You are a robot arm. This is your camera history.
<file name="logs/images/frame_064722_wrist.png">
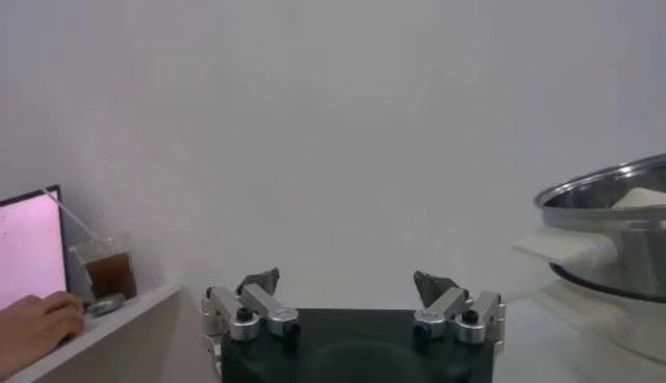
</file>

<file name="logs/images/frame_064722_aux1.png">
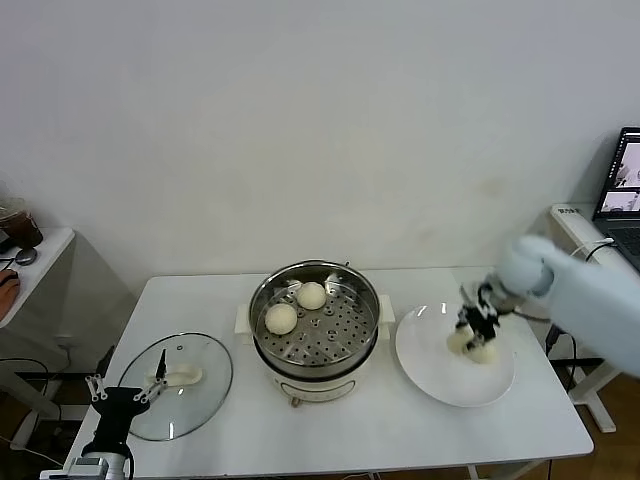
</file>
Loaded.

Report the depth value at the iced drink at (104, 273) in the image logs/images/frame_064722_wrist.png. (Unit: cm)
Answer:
63.4
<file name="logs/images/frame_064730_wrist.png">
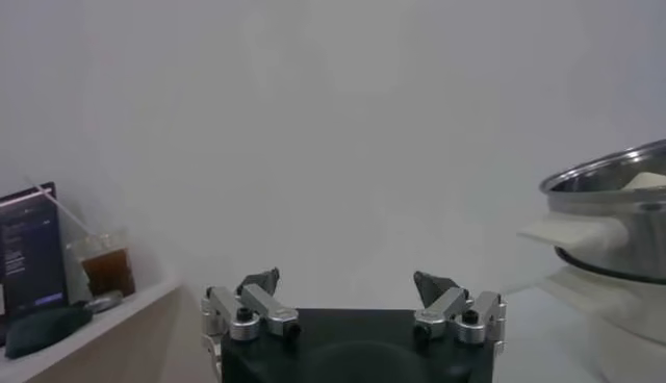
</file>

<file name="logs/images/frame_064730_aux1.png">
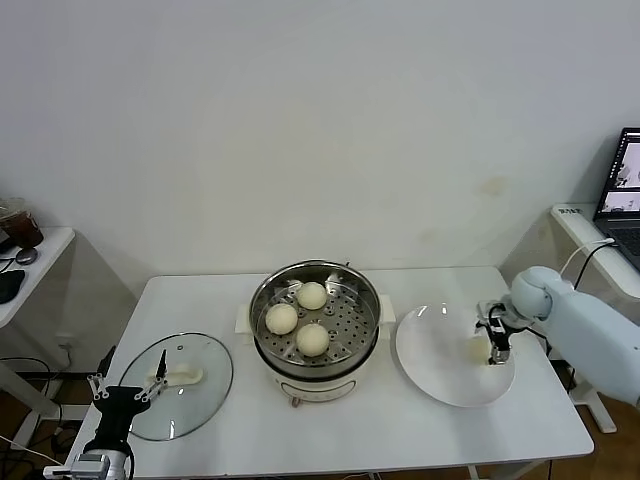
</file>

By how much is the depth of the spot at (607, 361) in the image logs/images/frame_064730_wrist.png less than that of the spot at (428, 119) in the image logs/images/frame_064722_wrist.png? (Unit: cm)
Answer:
29.1
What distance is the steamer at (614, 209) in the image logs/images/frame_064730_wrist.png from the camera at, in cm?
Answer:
27.5
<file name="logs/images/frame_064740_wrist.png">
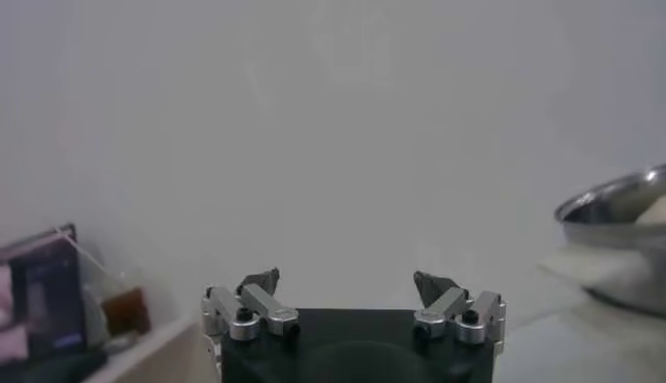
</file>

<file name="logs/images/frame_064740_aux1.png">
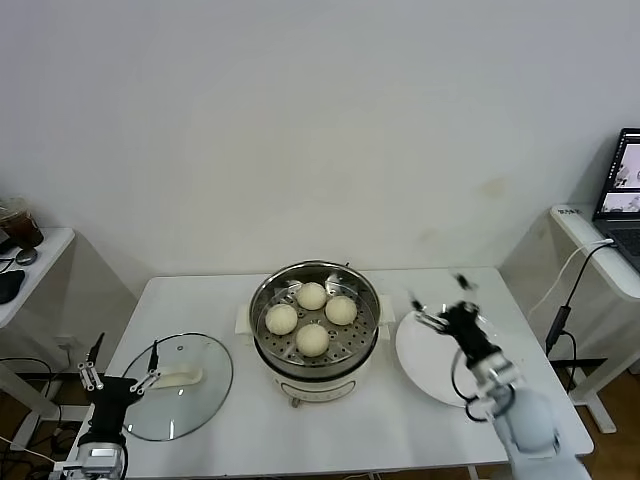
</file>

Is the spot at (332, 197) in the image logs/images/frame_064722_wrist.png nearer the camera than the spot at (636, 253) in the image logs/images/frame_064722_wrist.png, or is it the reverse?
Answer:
spot at (636, 253) in the image logs/images/frame_064722_wrist.png
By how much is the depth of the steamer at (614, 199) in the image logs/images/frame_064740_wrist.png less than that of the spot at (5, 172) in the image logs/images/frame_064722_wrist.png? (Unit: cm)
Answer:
32.6
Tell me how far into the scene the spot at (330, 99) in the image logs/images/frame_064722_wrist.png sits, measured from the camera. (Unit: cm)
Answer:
64.6
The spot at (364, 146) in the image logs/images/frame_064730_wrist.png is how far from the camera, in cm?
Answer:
63.8
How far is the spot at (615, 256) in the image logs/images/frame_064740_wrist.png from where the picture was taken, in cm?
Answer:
26.8
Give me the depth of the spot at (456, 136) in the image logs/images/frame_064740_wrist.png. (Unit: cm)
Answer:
61.6
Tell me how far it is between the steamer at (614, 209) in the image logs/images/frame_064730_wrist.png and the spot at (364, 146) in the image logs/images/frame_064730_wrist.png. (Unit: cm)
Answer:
41.4
